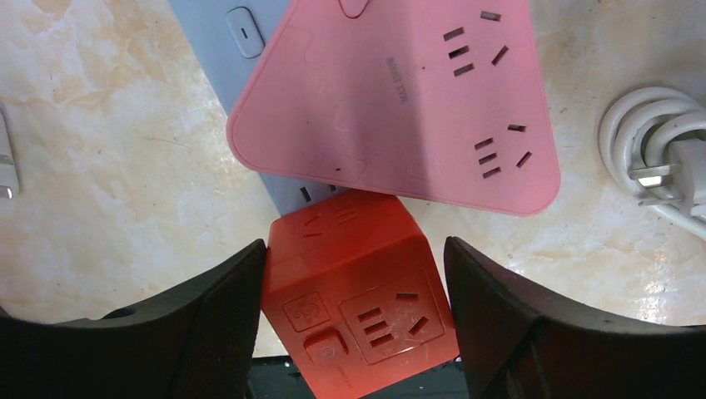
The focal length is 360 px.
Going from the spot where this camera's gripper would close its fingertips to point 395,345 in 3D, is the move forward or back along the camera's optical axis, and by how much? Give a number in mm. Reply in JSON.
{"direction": "back", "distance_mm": 28}

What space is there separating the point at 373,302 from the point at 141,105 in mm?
157

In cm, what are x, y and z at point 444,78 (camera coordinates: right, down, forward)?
(3.1, -4.3, 12.8)

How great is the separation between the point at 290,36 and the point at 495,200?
10.0cm

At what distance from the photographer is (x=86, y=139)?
0.629ft

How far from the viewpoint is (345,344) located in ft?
0.388

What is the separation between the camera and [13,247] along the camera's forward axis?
0.736ft

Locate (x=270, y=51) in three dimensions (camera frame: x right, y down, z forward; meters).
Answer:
(-0.028, -0.048, 0.116)

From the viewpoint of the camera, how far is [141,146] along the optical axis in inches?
7.58

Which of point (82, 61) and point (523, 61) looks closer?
point (523, 61)

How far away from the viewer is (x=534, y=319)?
76 mm

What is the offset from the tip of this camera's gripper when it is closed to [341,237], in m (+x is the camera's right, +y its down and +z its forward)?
(-0.006, -0.006, -0.024)

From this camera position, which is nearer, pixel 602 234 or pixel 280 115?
pixel 280 115

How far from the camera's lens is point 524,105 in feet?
0.446

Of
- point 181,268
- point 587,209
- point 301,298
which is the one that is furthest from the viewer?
point 181,268

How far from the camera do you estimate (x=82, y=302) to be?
0.242 meters

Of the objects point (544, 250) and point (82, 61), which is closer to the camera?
point (82, 61)

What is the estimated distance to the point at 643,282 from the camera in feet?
0.713

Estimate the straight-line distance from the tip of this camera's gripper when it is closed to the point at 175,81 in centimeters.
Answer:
12.3

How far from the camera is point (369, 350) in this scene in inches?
4.74

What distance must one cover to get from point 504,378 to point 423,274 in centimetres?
3.7

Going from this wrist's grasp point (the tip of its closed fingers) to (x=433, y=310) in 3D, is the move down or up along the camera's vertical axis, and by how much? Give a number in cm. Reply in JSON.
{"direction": "down", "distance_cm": 1.8}

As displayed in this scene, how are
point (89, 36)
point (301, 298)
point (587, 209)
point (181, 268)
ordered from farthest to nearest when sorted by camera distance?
1. point (181, 268)
2. point (587, 209)
3. point (89, 36)
4. point (301, 298)

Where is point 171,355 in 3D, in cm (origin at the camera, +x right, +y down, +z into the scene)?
(-3.5, 2.9, 6.7)

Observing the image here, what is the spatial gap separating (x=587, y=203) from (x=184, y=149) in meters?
0.222

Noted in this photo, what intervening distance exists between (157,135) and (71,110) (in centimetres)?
4.5

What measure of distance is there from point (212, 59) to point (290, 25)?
4.1 centimetres
